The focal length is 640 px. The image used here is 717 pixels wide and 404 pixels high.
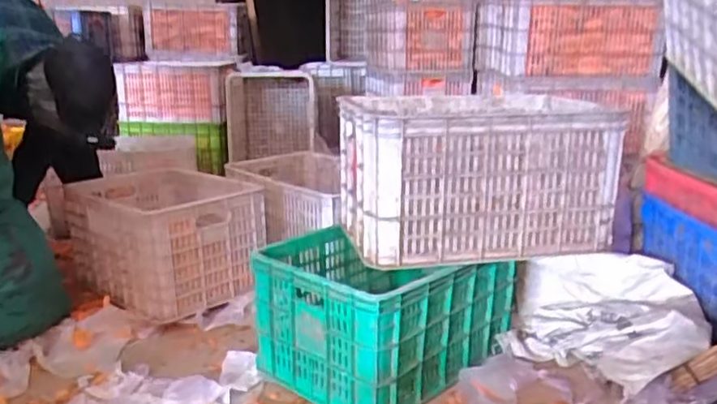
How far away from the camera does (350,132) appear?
130.1 centimetres

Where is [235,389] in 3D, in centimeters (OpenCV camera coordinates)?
(-23.4, 35.8, 122.0)

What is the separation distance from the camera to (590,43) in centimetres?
197.8

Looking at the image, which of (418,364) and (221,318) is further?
(221,318)

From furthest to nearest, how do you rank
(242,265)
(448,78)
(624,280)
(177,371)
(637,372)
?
1. (448,78)
2. (242,265)
3. (624,280)
4. (177,371)
5. (637,372)

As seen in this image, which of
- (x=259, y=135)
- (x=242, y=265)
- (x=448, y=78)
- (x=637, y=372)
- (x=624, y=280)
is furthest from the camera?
(x=259, y=135)

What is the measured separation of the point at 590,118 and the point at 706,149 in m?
0.488

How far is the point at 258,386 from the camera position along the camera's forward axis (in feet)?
4.050

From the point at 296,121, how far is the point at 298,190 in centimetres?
121.4

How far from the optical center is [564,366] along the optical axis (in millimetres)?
1306

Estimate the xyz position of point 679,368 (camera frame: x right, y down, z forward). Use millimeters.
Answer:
(575, 299, 1149)

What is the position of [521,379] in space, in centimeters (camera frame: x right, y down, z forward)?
(32.3, 35.2, 127.2)

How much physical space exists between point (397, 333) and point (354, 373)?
0.108 m

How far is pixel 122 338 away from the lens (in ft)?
4.684

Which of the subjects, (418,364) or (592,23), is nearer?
(418,364)

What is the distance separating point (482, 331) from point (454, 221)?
279mm

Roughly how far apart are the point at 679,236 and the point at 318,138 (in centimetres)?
150.3

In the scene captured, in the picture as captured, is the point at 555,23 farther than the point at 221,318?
Yes

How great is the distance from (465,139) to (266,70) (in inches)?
66.75

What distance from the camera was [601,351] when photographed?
125.2cm

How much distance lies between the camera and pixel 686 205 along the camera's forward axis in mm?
1434

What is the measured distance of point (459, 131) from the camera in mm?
1135

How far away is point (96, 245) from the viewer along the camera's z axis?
1692 mm
